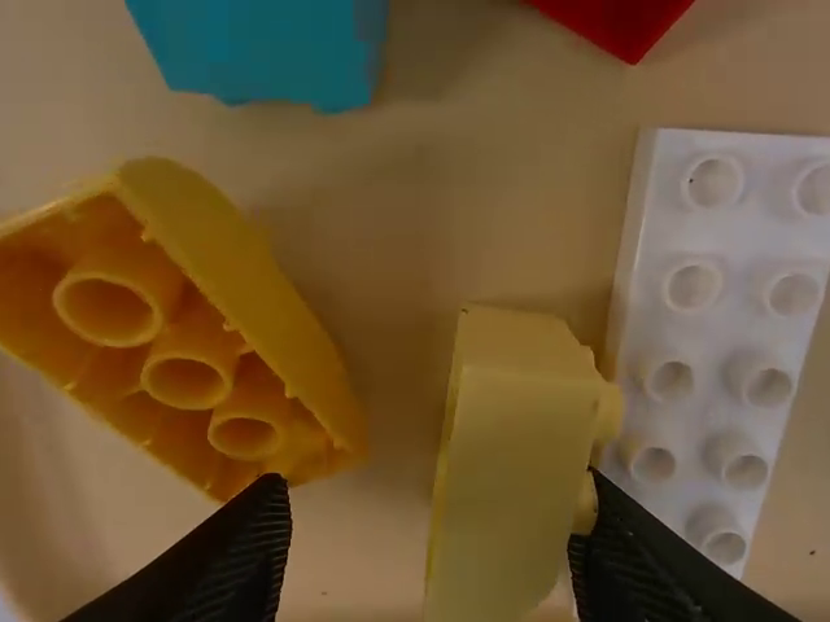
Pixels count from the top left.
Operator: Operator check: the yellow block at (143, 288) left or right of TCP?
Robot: left
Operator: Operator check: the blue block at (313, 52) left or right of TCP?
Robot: left
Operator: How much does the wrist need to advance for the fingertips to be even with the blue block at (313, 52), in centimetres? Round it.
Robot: roughly 1 cm
